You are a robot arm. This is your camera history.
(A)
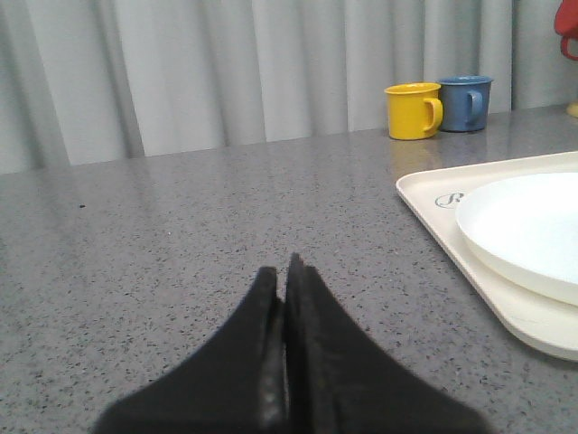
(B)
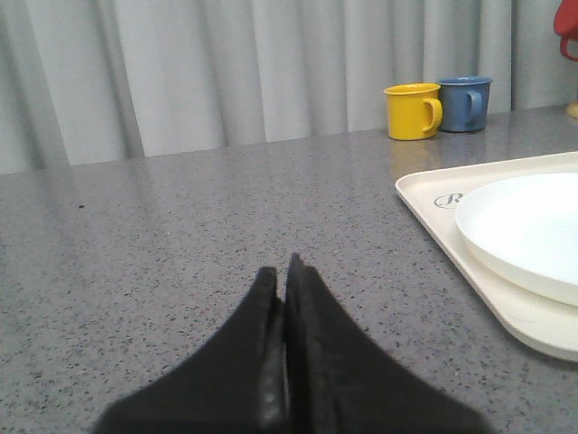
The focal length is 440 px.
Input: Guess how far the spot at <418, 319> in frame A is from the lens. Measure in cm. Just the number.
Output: 25.5
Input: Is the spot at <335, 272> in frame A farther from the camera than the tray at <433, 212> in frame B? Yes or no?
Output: No.
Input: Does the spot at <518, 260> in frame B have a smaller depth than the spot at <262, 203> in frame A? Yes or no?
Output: Yes.
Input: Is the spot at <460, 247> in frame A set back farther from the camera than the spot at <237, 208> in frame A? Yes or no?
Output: No.
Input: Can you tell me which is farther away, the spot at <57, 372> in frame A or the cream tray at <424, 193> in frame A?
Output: cream tray at <424, 193> in frame A
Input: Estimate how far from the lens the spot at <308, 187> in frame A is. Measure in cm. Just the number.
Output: 49.4
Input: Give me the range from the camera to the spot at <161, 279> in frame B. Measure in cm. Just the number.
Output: 33.7
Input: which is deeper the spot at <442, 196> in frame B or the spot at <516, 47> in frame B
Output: spot at <516, 47> in frame B
